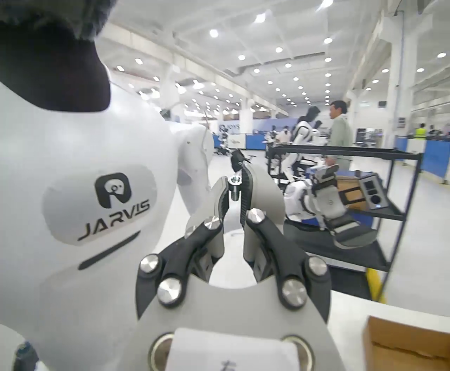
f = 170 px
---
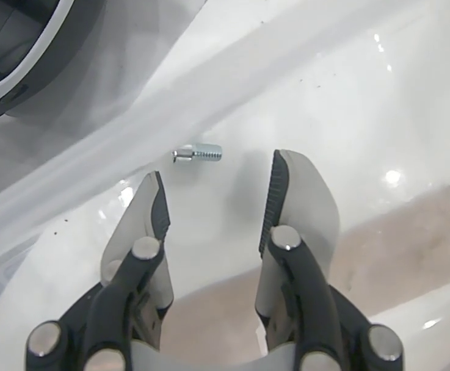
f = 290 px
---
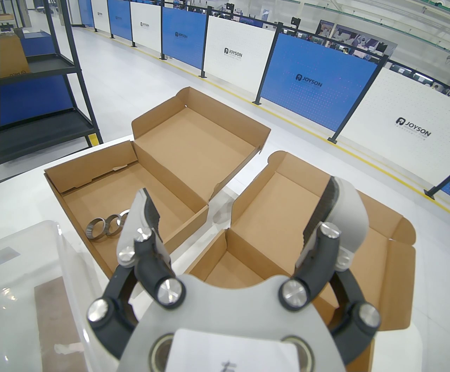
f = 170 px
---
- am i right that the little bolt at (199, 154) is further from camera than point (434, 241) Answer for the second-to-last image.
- No.
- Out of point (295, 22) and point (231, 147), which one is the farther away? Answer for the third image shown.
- Point (295, 22).
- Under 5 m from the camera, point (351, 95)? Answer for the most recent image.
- Yes.
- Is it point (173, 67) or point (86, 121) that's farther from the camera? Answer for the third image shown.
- Point (173, 67).
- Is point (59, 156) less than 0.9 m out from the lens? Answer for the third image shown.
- No.
